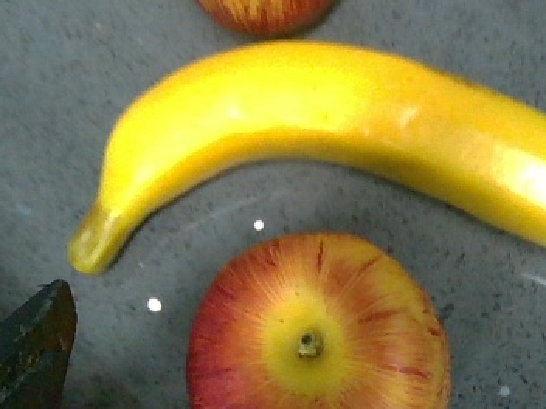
### Suppose a half-photo thumbnail must include the banana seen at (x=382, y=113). Which half, right or left, should it show?
Right

### If the banana must leave the photo by the nearest side, which way does it travel, left or right?
Right

